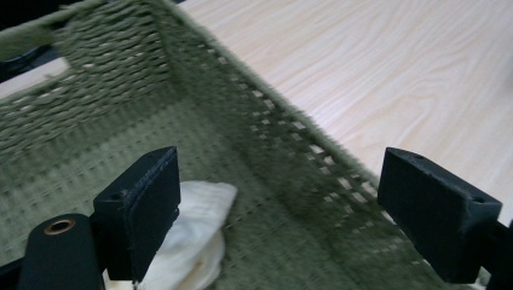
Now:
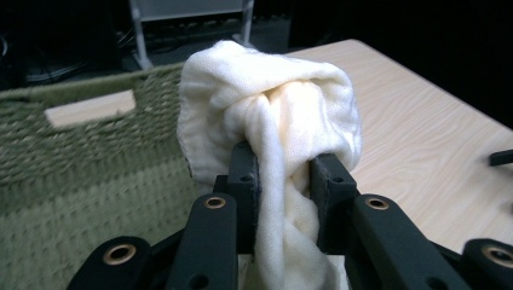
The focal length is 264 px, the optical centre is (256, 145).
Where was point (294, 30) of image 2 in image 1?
out of view
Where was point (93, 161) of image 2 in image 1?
[47, 141]
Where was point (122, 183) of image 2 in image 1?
[86, 160]
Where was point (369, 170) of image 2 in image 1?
[379, 93]
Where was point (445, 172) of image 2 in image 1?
[476, 77]
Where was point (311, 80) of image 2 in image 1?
out of view
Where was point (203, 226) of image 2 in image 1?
on the gripper
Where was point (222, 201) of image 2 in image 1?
on the gripper
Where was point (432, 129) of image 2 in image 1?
[456, 26]
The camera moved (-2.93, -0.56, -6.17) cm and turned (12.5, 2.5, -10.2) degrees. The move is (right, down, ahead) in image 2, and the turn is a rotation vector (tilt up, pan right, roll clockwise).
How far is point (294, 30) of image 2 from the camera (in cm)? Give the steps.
Same point in image 1: out of view, so can't triangulate
Estimated depth ≈ 166.2 cm
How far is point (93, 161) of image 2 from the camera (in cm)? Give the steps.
Same point in image 1: (47, 141)
Lens distortion: small
Corrected for the turn = (47, 141) rotated by (-12.5, -2.5, 10.2) degrees = (25, 160)
Shift in x = 25 − 93 = -68 px
Pixels from centre = 25 − 256 = -231 px
Depth = (focal length × move right − pixels from centre × move ahead) / shift = (264 × (-2.93) − (-231) × (-6.17)) / (-68) = (-773.52 − 1425.27) / (-68) = -2198.79 / (-68) = 32.3 cm
